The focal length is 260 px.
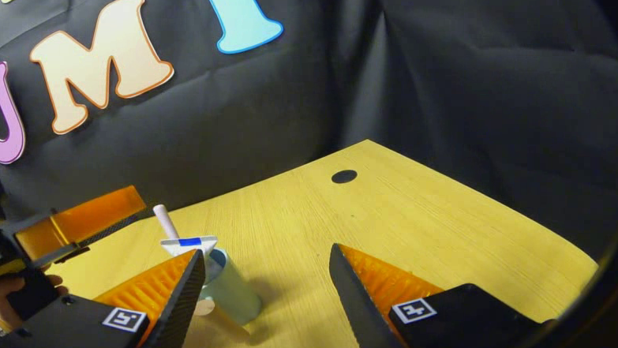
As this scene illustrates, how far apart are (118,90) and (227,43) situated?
28.2cm

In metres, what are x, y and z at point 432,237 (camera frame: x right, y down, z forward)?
(0.165, 0.098, 0.296)

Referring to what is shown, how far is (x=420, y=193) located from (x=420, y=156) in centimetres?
41.8

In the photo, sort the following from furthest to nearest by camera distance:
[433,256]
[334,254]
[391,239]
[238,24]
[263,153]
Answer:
1. [263,153]
2. [238,24]
3. [391,239]
4. [433,256]
5. [334,254]

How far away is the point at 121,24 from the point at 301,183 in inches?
23.80

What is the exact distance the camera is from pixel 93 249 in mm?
439

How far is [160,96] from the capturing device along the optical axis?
1.520ft

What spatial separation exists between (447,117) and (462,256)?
0.53 meters

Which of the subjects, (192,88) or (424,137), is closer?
(192,88)

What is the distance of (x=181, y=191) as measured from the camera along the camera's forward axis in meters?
0.57

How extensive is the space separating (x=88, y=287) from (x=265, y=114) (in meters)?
0.60

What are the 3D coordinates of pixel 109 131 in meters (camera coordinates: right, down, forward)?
(-0.452, -0.099, 0.440)

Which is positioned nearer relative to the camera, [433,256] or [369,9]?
[433,256]

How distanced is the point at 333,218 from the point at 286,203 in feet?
0.39

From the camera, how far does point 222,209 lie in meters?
0.55

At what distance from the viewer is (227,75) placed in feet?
1.65

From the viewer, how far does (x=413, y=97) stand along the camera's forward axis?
0.68 meters

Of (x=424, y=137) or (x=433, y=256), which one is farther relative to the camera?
(x=424, y=137)

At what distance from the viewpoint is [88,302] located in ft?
0.19

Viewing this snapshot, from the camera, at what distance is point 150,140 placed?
1.606ft

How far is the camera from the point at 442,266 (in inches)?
9.67

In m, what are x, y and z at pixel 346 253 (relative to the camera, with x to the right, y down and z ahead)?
(0.023, 0.053, 0.143)

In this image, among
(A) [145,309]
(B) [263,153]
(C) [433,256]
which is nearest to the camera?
(A) [145,309]
